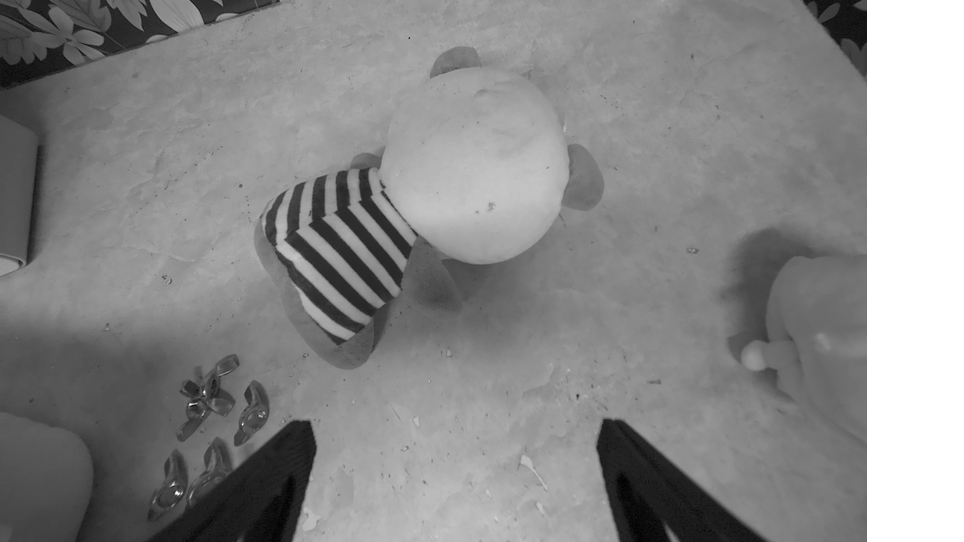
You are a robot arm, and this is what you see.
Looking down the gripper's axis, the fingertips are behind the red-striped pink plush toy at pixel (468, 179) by 0.087m.
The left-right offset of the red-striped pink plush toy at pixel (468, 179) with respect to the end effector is 0.010m to the right.
